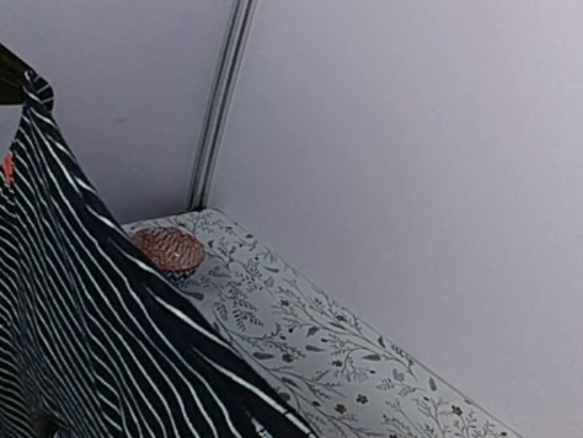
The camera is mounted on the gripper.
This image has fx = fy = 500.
Input: Need the closer of point (102, 315) and point (252, 168) to the camera.
Output: point (102, 315)
Input: What is the distance between point (489, 22) and point (102, 315), measured point to point? A rough figure will do.
Output: 0.60 m
Input: Find the distance between point (234, 175) and point (525, 374). A rough figure will do.
Output: 0.63 m
